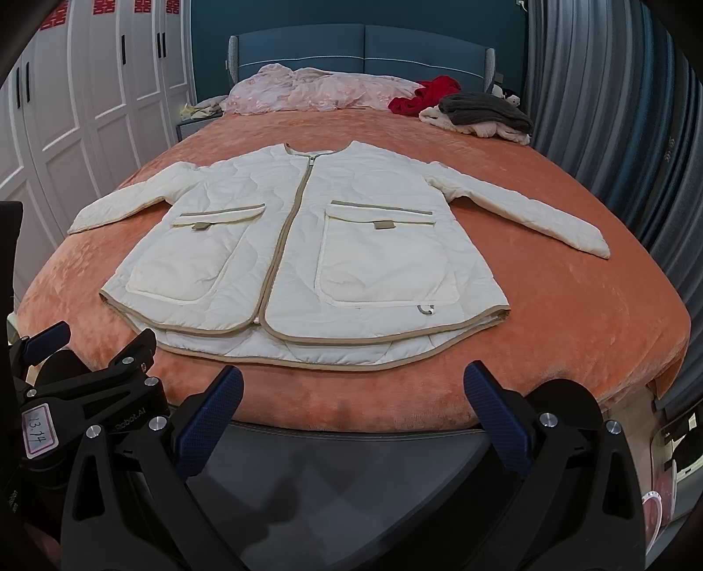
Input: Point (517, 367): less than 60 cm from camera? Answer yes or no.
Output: Yes.
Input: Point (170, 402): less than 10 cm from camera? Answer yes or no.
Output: No.
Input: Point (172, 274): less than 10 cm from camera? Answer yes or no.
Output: No.
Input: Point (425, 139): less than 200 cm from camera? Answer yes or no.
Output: Yes.
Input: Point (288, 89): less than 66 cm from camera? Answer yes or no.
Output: No.
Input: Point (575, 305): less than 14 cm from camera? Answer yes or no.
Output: No.
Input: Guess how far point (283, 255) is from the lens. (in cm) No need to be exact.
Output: 32 cm.
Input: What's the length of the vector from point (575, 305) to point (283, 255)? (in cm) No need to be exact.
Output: 42 cm.
